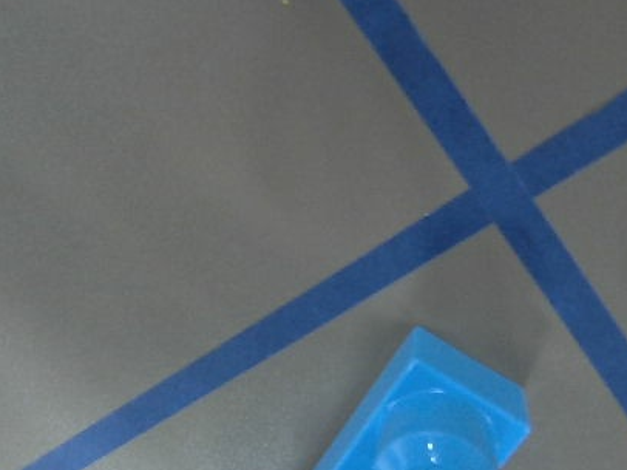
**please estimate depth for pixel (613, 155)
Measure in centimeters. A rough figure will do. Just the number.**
16

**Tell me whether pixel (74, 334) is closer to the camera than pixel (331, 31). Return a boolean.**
False

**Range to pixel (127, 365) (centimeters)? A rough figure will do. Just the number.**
20

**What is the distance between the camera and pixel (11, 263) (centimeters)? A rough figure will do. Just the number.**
20

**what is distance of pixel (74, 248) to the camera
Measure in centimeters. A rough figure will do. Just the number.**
19

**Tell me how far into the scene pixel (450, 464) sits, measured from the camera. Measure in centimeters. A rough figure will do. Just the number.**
15

